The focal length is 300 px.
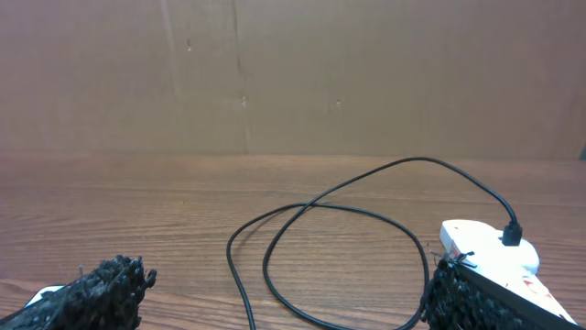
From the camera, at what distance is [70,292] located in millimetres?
65

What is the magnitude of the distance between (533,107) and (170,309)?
67.3cm

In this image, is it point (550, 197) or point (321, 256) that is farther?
point (550, 197)

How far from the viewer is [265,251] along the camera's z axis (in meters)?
0.37

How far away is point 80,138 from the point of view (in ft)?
2.29

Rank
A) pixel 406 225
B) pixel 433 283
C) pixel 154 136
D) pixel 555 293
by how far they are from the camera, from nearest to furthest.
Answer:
pixel 433 283, pixel 555 293, pixel 406 225, pixel 154 136

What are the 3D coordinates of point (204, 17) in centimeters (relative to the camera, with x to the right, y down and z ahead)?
(-16.2, -27.4, 55.7)

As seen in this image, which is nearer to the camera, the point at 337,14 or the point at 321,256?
the point at 321,256

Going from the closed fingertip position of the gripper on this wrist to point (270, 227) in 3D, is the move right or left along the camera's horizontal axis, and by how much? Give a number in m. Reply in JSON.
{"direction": "left", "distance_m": 0.027}

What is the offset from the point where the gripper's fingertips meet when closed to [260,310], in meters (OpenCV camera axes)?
(-0.030, 0.112, 0.201)

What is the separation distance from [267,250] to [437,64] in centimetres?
44.6

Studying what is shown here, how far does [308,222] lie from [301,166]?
0.601 feet

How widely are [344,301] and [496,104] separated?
48.5cm

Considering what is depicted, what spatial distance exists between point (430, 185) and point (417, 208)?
8.3 centimetres

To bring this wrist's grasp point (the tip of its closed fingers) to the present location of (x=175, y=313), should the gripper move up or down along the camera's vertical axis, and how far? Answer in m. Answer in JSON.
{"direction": "down", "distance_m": 0.116}

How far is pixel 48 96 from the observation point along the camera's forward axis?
2.179ft

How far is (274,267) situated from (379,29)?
439 millimetres

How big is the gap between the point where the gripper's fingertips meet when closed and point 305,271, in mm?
262

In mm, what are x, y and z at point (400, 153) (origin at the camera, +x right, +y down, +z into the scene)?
(228, -20, 614)

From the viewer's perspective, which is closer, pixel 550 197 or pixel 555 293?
pixel 555 293

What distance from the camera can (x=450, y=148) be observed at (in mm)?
596

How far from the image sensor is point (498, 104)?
1.809 feet

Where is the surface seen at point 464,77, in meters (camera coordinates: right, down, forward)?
(0.319, -0.157, 0.540)

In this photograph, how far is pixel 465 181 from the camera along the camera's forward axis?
1.671 feet

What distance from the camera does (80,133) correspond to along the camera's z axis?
69.2 cm

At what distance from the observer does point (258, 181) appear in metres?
0.54

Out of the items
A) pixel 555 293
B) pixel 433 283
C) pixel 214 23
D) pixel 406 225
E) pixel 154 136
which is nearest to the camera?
pixel 433 283
